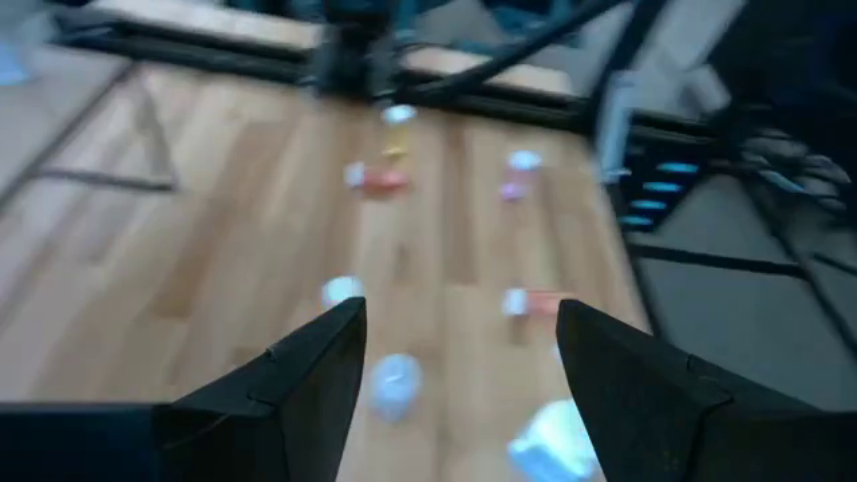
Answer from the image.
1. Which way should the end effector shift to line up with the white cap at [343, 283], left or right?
left
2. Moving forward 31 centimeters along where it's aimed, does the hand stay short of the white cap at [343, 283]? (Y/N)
N
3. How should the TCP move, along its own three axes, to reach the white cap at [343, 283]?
left 8.3 centimeters / down 9.6 centimeters / forward 22.8 centimeters
